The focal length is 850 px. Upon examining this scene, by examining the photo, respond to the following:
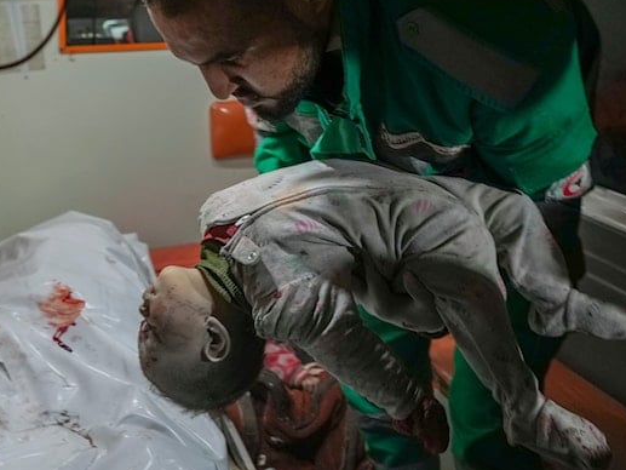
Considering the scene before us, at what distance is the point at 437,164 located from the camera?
2.91ft

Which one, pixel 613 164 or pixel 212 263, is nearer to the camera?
pixel 212 263

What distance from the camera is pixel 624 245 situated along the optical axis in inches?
68.1

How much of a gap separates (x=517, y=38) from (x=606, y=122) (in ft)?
3.49

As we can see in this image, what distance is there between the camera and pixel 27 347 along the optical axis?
1.87 metres

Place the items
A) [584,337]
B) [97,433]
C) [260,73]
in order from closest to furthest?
[260,73] < [584,337] < [97,433]

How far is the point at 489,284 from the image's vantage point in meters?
0.87

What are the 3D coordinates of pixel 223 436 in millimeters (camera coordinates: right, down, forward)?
(-170, 388, 1666)

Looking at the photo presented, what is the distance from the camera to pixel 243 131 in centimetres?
118

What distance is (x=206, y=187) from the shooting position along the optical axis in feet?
3.96

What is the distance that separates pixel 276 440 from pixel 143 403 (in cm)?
27

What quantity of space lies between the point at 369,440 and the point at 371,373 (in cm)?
71

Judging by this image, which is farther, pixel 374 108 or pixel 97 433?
pixel 97 433

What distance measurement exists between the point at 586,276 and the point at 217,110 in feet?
2.83

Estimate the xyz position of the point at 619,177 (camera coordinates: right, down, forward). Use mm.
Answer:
(661, -125, 1779)

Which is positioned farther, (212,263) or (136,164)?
(136,164)

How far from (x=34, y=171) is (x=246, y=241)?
1334 mm

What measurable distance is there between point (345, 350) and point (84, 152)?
4.16ft

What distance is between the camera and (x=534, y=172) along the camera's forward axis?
908 millimetres

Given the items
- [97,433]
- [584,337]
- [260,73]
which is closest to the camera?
[260,73]

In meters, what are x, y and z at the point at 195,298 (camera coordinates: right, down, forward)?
(-0.11, 0.06, 0.83)

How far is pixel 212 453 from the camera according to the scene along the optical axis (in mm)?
1633

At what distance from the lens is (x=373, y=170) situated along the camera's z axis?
855 millimetres
